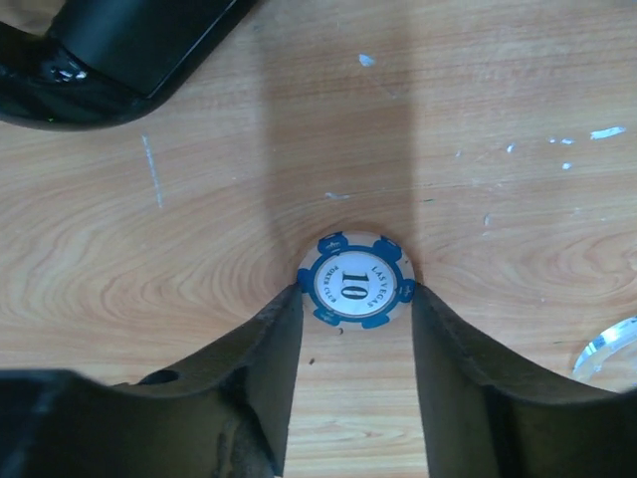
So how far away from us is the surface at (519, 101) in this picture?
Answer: Close to 111 mm.
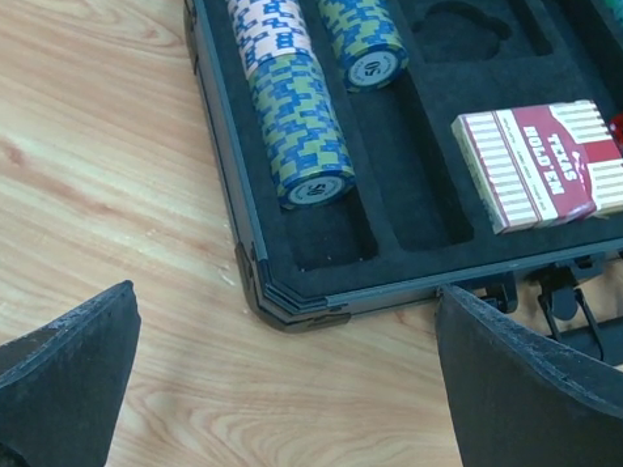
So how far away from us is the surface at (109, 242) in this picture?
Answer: Close to 288 mm.
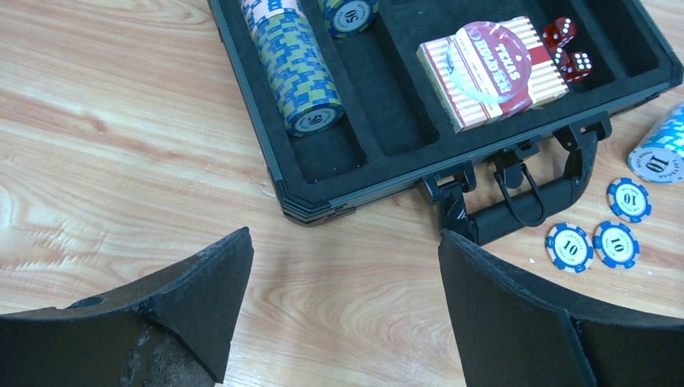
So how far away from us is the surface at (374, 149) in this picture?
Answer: Close to 218 mm.
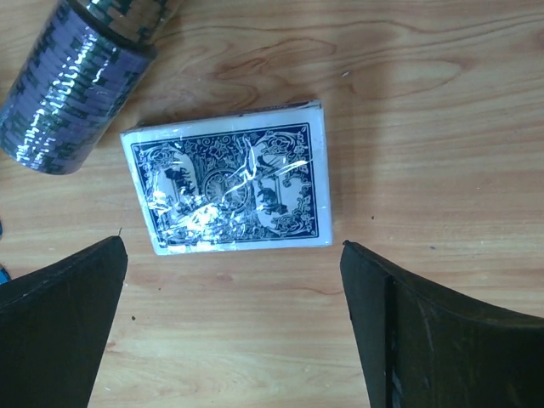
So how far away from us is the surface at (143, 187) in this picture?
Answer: Close to 168 mm.
